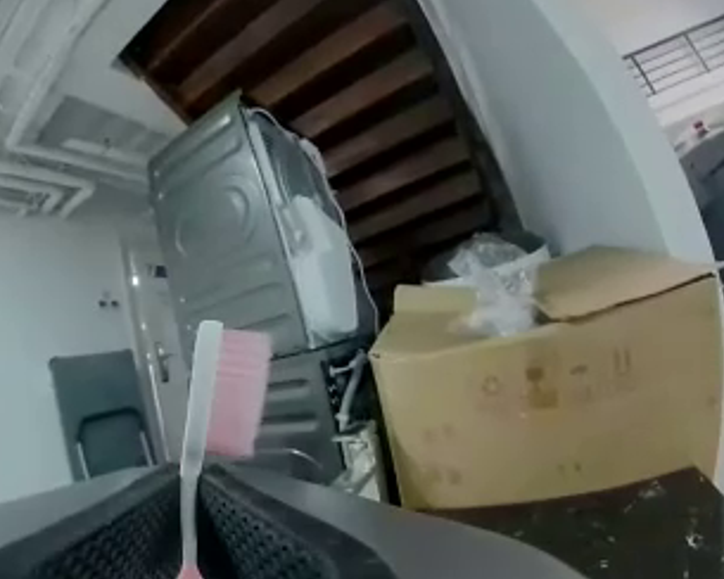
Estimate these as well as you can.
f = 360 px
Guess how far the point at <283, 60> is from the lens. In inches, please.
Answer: The depth is 63.5 in.
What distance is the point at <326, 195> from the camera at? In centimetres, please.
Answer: I'd estimate 131.4 cm.
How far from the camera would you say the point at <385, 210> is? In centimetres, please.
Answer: Somewhere near 241.0 cm.
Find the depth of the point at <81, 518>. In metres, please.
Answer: It's roughly 0.051 m from the lens.
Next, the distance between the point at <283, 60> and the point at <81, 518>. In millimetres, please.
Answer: My estimate is 1985 mm.
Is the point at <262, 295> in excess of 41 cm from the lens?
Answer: Yes.
